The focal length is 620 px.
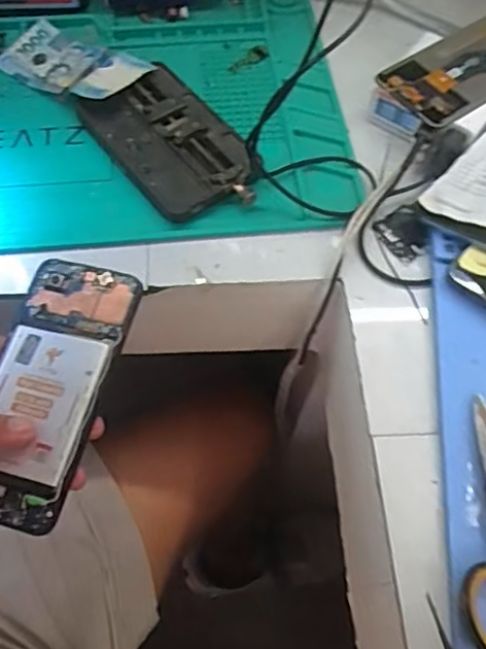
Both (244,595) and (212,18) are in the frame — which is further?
(244,595)

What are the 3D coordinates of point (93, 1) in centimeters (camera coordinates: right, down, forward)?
(-14.4, -31.1, 56.7)

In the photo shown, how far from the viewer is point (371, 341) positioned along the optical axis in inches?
39.98

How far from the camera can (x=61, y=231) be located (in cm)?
44.7

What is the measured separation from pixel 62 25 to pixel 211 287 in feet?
0.99

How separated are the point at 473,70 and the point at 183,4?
0.878 ft

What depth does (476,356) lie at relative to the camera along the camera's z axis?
410mm

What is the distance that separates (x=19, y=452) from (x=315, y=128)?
0.33 m

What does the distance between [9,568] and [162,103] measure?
0.39 m

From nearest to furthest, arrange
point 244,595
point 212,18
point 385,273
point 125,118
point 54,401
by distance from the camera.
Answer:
point 54,401 < point 385,273 < point 125,118 < point 212,18 < point 244,595

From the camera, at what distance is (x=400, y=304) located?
3.190 feet

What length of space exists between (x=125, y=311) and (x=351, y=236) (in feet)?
0.56

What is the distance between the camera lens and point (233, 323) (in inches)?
19.54

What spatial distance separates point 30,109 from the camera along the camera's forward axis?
1.654 feet

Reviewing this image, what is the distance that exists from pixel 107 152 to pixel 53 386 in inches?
7.81

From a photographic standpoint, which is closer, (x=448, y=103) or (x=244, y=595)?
(x=448, y=103)

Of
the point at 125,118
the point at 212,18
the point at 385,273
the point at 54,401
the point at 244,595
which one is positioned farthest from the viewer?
the point at 244,595

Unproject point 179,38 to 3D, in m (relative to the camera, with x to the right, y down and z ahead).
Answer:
(-0.058, -0.264, 0.548)

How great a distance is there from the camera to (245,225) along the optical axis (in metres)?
0.45

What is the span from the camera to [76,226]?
0.45 meters

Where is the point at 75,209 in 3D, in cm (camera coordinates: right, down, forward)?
(-12.7, -8.7, 45.8)

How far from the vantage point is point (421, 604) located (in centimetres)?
35.3

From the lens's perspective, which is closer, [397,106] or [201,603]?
[397,106]
